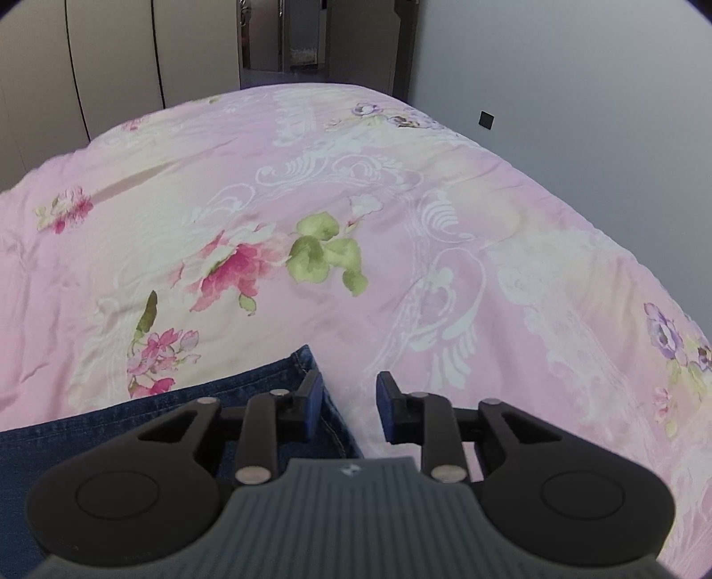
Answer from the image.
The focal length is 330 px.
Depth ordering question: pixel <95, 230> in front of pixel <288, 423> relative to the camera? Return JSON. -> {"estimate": false}
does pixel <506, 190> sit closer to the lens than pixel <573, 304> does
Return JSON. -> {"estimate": false}
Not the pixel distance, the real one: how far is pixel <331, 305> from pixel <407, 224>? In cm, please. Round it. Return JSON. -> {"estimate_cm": 14}
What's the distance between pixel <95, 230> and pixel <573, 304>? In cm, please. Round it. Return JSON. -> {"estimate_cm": 56}
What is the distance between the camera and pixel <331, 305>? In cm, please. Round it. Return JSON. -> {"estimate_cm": 28}
